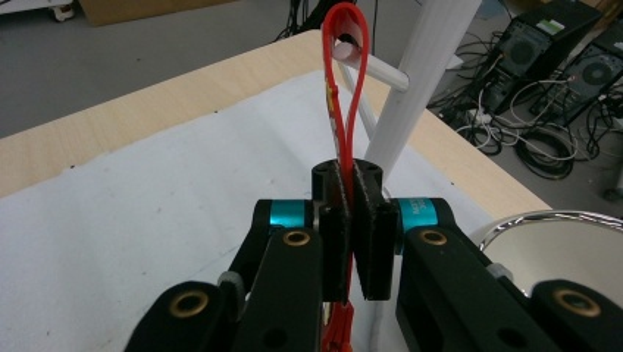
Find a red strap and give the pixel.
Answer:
(346, 88)

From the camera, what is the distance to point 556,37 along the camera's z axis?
1.029 metres

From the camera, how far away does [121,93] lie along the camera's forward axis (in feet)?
3.815

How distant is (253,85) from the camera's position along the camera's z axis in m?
0.362

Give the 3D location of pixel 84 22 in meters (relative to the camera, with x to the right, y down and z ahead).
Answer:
(-0.983, -0.664, 1.374)

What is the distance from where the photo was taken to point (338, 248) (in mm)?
81

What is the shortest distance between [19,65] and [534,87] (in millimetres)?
1964

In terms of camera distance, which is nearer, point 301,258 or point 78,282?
point 301,258

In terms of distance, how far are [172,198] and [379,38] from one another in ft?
5.075

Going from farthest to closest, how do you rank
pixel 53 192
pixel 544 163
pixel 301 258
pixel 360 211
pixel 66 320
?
pixel 544 163
pixel 53 192
pixel 66 320
pixel 360 211
pixel 301 258

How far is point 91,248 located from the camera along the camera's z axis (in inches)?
8.80

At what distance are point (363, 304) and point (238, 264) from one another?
0.562 ft

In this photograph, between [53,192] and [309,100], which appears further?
[309,100]

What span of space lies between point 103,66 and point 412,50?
1436 millimetres

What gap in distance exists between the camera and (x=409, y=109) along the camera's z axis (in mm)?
157

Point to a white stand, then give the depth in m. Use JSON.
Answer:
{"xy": [422, 81], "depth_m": 0.144}

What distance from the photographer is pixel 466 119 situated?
124.7 centimetres

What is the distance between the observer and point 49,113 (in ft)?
3.521

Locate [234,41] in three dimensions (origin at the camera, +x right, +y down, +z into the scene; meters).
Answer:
(-0.341, -0.596, 1.416)
